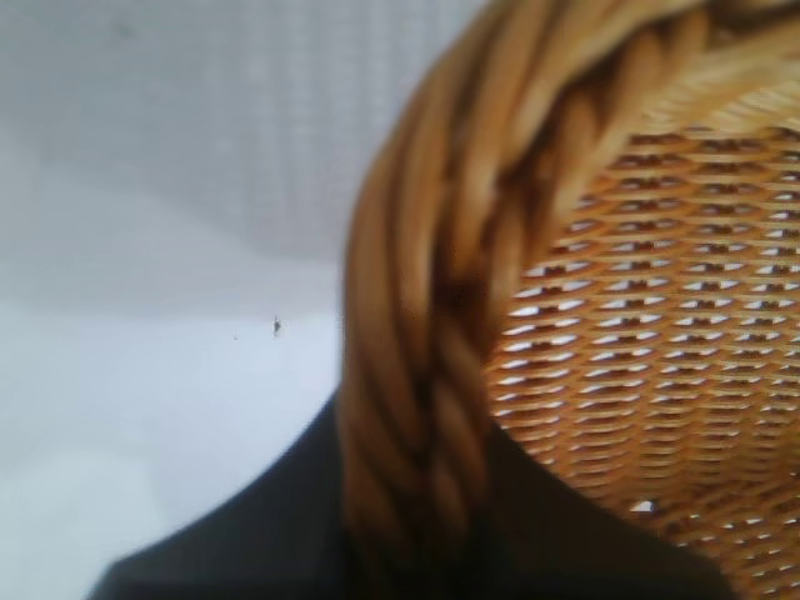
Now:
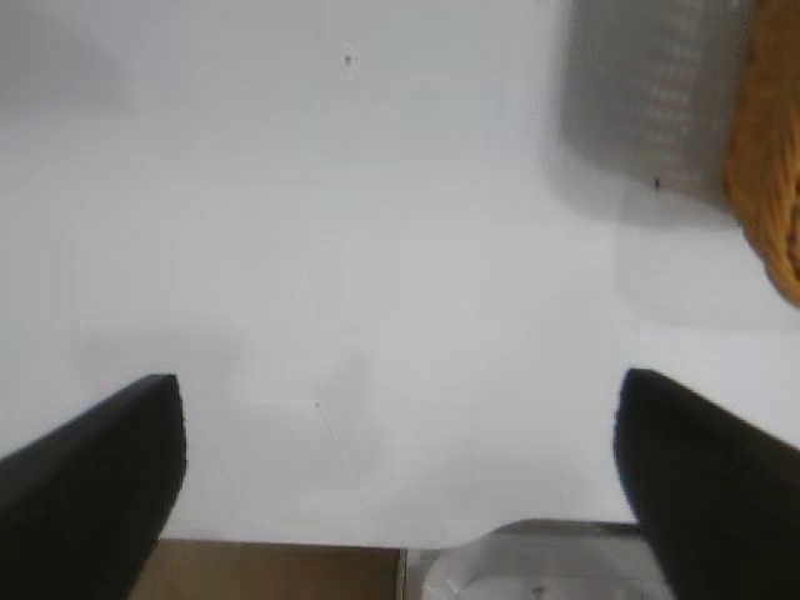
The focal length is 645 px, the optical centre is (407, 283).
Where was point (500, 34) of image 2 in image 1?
[13, 155]
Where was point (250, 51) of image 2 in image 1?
out of view
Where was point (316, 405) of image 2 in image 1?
out of view
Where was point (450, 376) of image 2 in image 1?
out of view
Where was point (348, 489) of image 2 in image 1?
out of view
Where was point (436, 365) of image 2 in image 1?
out of view
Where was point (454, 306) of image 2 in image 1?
out of view
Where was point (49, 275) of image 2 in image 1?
out of view
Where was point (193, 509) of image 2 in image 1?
out of view
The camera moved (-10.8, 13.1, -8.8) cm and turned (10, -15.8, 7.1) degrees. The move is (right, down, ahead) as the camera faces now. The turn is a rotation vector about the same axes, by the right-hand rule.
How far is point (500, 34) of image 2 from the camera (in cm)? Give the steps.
In image 1: (13, 155)
Lens distortion: small
Without the rotation = (13, 155) rotated by (-10, 15.8, -7.1) degrees = (225, 311)
Parallax in y = 311 − 34 = 277 px
Pixels from centre = 311 − 283 = 28 px
Depth = (focal length × move down − pixels from centre × move ahead) / parallax = (645 × 13.1 − 28 × (-8.8)) / 277 = (8449.5 − (-246.4)) / 277 = 8695.9 / 277 = 31.4 cm
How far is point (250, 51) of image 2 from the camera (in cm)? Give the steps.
In image 1: out of view, so can't triangulate
Depth by eye ≈ 31.0 cm
